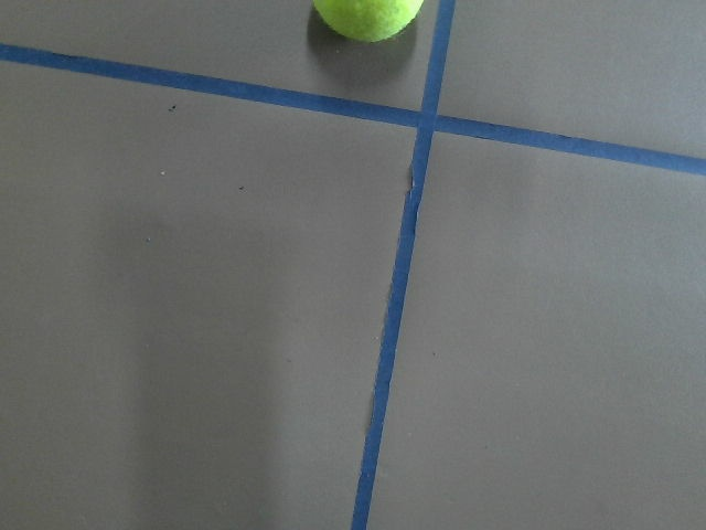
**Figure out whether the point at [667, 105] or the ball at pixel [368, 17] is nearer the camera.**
The ball at pixel [368, 17].

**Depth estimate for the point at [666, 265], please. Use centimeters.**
32.9 cm.

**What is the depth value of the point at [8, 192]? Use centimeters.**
32.0 cm.

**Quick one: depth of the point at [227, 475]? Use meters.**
0.336 m.

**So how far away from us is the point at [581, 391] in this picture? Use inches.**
13.2 in.

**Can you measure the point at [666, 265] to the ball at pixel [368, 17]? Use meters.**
0.242 m.

